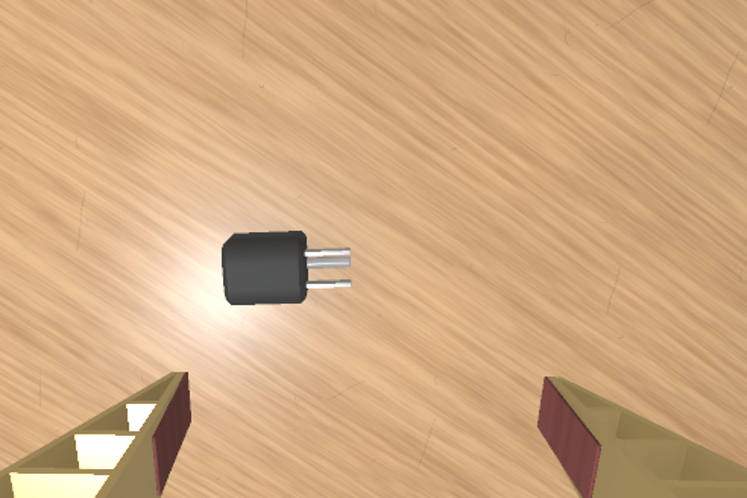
Q1. left/right + up/down from the tool axis to the surface at (x=146, y=59)
A1. Left: 8.1 centimetres / up: 8.3 centimetres

Q2. In the image from the wrist camera, what shift lines the gripper up on the charger @ (x=275, y=267)?
A2. Left: 2.8 centimetres / up: 1.0 centimetres

Q3. camera to the charger @ (x=275, y=267) distance pls
A3. About 23.9 centimetres

Q4. In your own frame, how far and which ways do you need to move to touch the surface at (x=146, y=35)?
A4. Left: 8.0 centimetres / up: 9.2 centimetres / forward: 12.8 centimetres

Q5. How far past the fingertips, in the pointing direction, is the surface at (x=146, y=59)?
A5. About 12.7 centimetres

